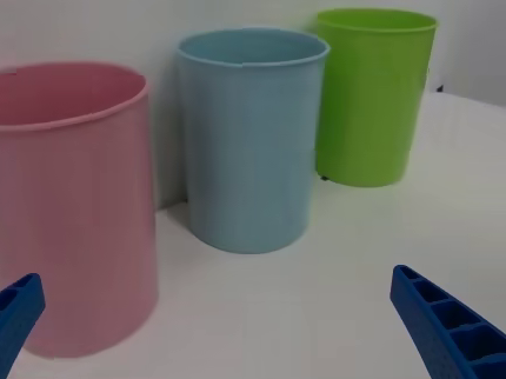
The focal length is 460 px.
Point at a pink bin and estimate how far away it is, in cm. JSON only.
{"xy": [52, 208], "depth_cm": 33.8}
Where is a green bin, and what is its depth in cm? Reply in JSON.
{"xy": [372, 92], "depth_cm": 60.2}
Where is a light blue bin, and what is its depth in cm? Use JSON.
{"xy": [250, 135], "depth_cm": 46.5}
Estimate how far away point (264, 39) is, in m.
0.565
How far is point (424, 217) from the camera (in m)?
0.591
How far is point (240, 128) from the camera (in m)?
0.462
